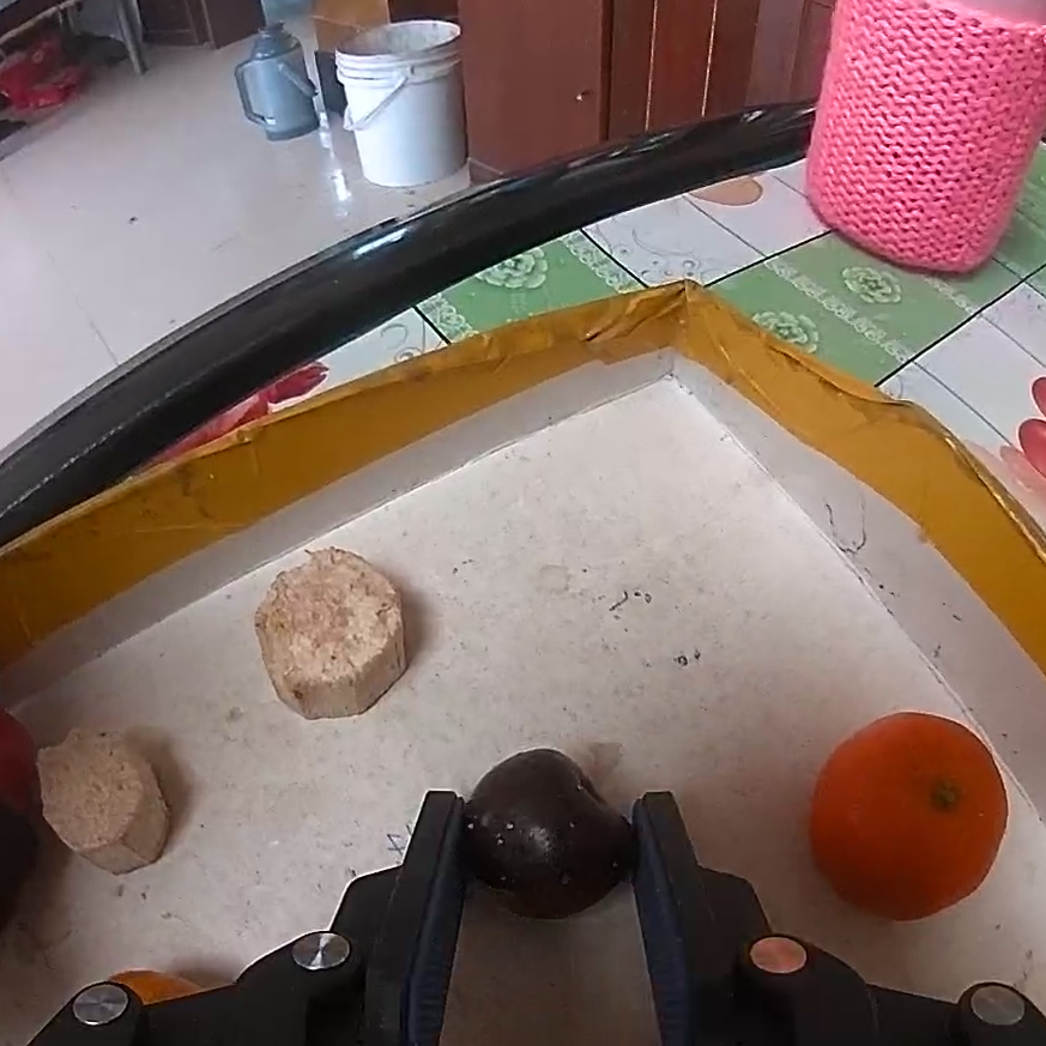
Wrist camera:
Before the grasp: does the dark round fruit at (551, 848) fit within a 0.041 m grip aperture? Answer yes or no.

yes

